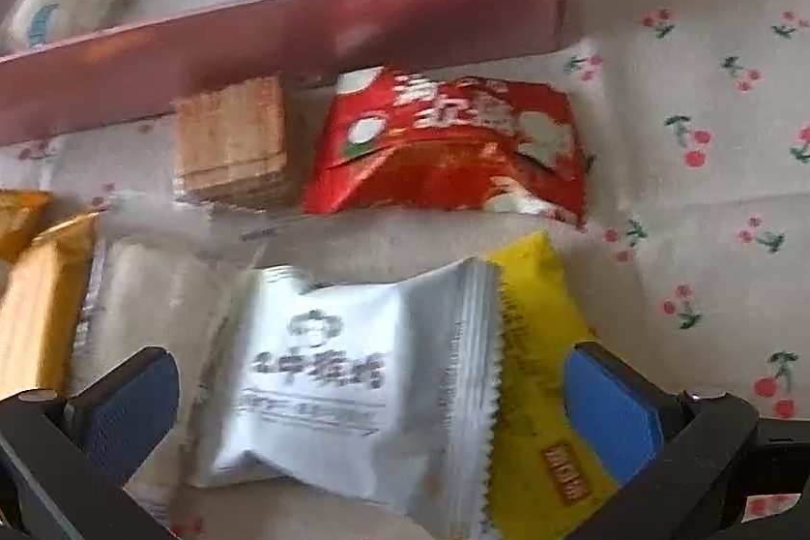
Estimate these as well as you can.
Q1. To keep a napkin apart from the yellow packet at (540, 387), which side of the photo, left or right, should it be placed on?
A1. Left

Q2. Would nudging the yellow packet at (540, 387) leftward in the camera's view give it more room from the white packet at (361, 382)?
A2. No

